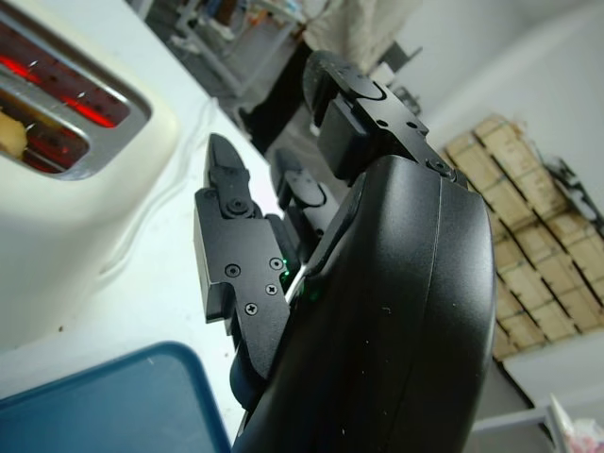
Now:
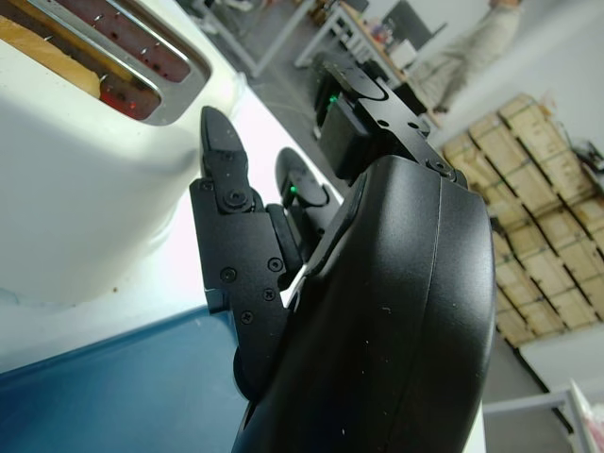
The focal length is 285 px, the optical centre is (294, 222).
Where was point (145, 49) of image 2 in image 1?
[83, 93]
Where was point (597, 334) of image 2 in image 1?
[577, 346]
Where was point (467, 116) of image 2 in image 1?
[444, 135]
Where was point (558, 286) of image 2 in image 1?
[537, 299]
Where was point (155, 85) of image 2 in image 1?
[84, 132]
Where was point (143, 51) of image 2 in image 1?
[81, 95]
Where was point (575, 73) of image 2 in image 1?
[544, 94]
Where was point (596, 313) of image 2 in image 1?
[575, 325]
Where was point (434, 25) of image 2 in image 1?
[410, 48]
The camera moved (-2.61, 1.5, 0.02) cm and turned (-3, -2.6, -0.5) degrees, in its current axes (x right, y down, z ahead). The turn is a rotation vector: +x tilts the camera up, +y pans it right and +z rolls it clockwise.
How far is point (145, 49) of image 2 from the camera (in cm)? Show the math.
Match in image 1: (83, 93)
Lens distortion: small
With the camera's turn undone = (83, 93) rotated by (3, 2.6, 0.5) degrees = (99, 77)
Parallax in x = 99 - 145 = -46 px
Pixels from centre = 99 - 294 = -195 px
Depth = (focal length * move right - pixels from centre * move ahead) / parallax = (285 * (-2.61) - (-195) * 0.02) / (-46) = (-743.85 - (-3.9)) / (-46) = -739.95 / (-46) = 16.1 cm
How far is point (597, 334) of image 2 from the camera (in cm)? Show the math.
Match in image 1: (577, 346)
Lens distortion: too large to triangulate
Depth by eye ~ 232.4 cm
